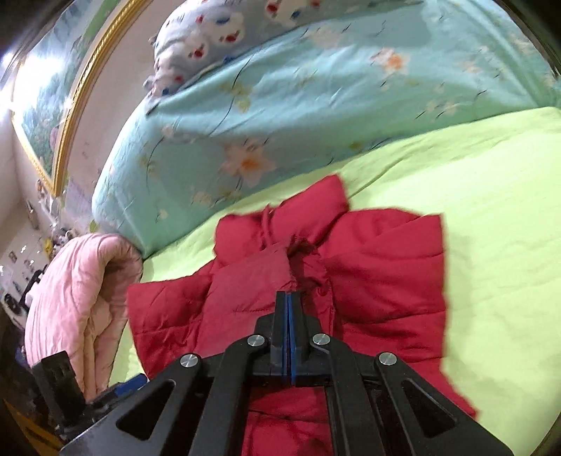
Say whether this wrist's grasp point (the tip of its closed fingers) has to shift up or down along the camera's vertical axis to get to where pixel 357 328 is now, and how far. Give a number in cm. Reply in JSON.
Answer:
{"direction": "down", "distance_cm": 4.7}

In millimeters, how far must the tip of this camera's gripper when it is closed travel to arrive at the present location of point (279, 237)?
188

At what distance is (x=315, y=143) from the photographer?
0.342 meters

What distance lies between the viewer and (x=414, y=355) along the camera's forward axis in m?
0.133

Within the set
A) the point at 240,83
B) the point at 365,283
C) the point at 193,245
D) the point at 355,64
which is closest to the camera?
the point at 365,283

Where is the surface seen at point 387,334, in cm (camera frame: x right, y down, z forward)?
(9.1, 8.2, 16.0)

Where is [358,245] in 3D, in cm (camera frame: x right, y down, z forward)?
(8.8, 0.5, 24.2)

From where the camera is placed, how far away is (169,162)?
39.3 centimetres

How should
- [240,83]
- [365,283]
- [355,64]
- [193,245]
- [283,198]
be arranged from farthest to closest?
[193,245] > [283,198] > [240,83] > [355,64] > [365,283]

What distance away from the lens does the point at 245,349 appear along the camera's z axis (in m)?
0.072

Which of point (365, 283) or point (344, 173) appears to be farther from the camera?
point (344, 173)

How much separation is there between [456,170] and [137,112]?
0.618 meters

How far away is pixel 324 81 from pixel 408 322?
1.126ft

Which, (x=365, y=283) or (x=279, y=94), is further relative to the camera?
(x=279, y=94)

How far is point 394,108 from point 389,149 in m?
0.075

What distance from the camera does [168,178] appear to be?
42.3 cm

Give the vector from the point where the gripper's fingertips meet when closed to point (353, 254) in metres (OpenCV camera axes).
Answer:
(0.064, -0.024, 0.062)

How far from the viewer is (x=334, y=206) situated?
291mm

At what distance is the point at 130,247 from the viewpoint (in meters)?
0.629

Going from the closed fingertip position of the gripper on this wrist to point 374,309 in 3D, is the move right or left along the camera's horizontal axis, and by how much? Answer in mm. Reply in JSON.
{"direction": "right", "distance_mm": 79}

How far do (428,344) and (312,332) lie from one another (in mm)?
120

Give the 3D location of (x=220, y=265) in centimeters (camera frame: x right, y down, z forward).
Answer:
(-11.5, 4.5, 38.2)

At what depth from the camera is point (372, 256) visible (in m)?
0.179

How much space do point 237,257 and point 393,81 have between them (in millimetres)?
397

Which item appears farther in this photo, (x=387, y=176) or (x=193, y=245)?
(x=193, y=245)

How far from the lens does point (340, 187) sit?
1.011 feet

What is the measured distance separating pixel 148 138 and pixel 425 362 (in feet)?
1.837
